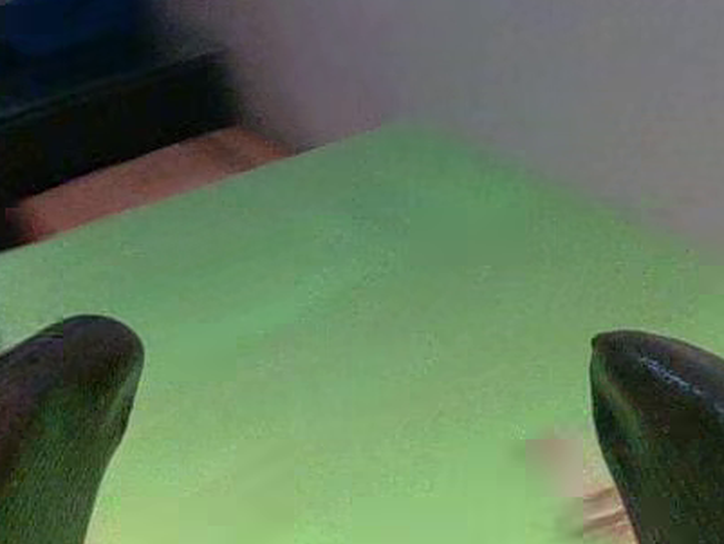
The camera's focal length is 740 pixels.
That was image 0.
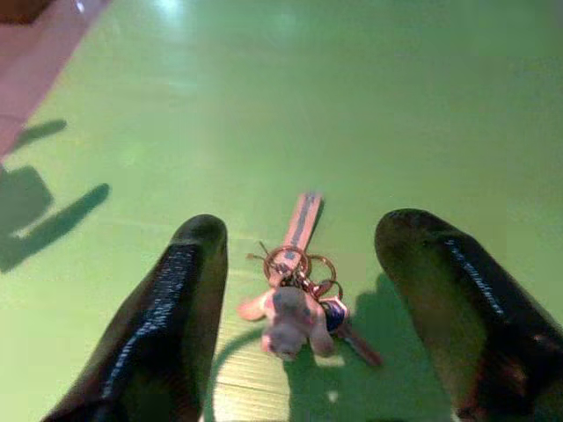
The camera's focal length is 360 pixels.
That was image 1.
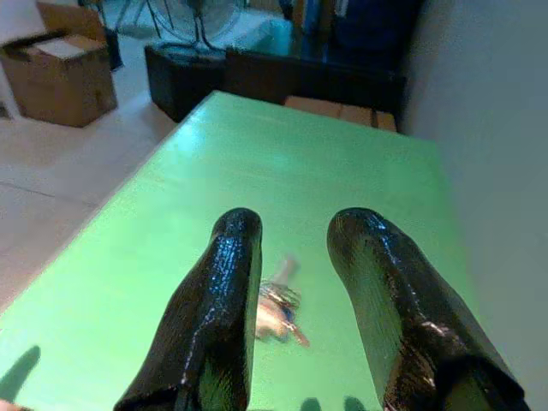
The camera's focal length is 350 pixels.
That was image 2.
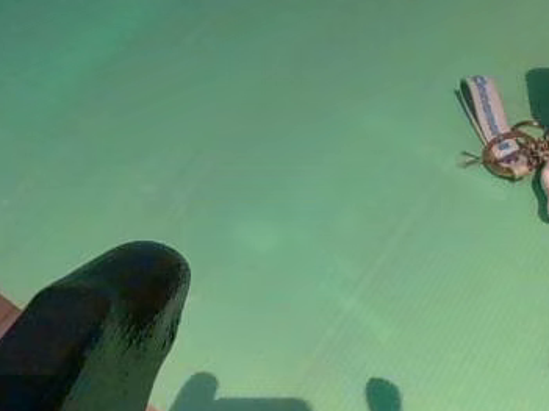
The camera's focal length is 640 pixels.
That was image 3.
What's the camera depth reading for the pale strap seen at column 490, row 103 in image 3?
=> 33.5 cm
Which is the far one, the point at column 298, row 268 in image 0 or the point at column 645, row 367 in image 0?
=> the point at column 298, row 268 in image 0
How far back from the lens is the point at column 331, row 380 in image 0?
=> 41.5 cm
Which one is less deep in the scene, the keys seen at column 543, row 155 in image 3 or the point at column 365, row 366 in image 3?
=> the point at column 365, row 366 in image 3
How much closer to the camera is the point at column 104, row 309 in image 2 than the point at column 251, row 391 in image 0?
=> 8.4 cm
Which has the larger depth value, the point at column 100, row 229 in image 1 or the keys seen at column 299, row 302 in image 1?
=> the point at column 100, row 229 in image 1
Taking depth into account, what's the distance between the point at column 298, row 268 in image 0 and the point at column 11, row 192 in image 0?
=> 50.0 cm
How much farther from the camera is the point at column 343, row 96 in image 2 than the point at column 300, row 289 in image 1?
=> 75.4 cm
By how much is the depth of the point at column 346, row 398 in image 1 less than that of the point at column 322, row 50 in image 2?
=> 84.2 cm
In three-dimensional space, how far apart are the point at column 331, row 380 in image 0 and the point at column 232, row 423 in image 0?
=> 6.2 cm
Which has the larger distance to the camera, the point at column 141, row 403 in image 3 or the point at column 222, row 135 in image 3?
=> the point at column 222, row 135 in image 3
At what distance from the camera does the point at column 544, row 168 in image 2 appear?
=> 33.0 cm
